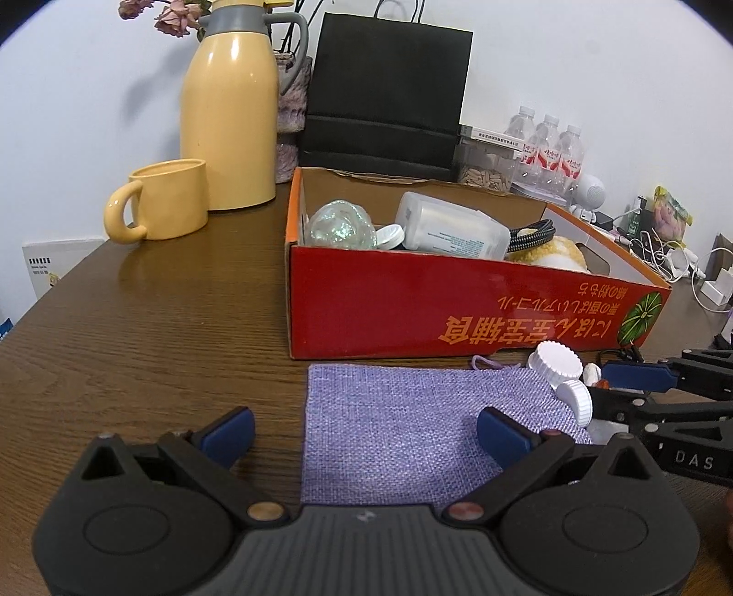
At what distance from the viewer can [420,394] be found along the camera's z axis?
181 mm

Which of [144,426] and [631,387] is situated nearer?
[144,426]

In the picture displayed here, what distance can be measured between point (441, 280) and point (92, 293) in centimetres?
28.6

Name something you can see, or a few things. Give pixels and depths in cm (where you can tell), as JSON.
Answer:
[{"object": "yellow mug", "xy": [161, 200], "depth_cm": 29.3}, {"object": "yellow jug", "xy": [232, 119], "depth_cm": 33.8}, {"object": "black bag", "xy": [390, 92], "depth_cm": 45.7}, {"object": "braided cable", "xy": [534, 234]}, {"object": "clear plastic container", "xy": [451, 229]}, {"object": "purple pouch", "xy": [399, 427], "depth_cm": 16.2}]

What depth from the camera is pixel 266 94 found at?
0.35 m

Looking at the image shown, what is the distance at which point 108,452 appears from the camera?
0.230ft

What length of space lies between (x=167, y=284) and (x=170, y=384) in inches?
4.75

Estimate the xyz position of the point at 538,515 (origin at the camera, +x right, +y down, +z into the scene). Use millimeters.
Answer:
(34, 36, 53)

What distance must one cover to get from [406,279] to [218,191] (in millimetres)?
335

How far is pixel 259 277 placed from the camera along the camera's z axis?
27.2 cm

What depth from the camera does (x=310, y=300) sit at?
0.17 metres

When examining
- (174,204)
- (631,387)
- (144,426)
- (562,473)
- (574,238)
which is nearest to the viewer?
(562,473)

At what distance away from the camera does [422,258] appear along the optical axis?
0.16 meters

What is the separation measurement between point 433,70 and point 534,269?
0.46 metres

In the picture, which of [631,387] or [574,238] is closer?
[631,387]

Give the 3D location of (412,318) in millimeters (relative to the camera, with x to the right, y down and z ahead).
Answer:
(25, -7, 187)

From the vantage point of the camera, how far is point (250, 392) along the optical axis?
0.567 ft

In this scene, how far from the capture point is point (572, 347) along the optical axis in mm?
230
